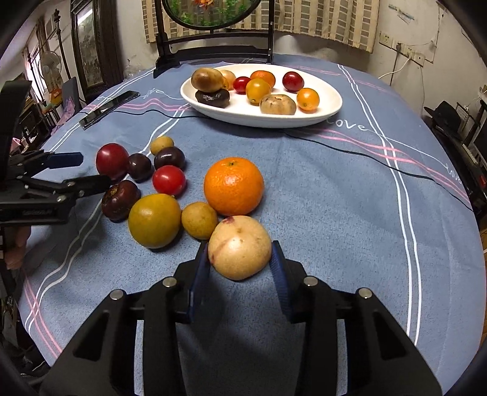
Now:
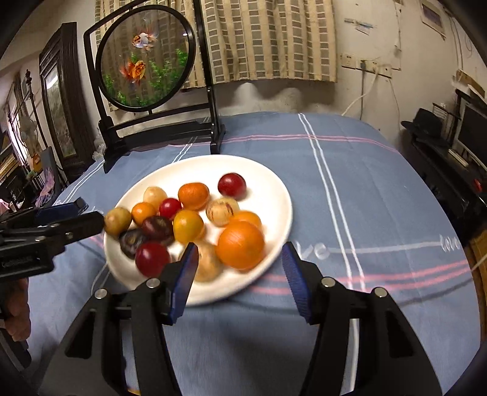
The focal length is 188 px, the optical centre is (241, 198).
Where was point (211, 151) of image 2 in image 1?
hidden
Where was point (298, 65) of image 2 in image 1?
[340, 29]
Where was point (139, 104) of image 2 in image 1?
[202, 24]
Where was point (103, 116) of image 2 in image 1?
[161, 31]
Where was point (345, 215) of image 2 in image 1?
[376, 119]
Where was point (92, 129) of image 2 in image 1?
[123, 60]
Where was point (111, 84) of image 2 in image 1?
[176, 5]
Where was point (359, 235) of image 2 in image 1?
[386, 131]
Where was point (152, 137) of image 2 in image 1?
[208, 53]
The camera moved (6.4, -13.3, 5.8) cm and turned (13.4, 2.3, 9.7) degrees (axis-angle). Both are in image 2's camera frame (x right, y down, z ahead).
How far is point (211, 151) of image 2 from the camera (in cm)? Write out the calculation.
In image 1: hidden, so can't triangulate
Depth by eye ≈ 40.3 cm
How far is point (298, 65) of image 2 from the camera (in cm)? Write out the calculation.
In image 1: (340, 29)
Lens distortion: too large to triangulate
Depth by eye ≈ 65.7 cm
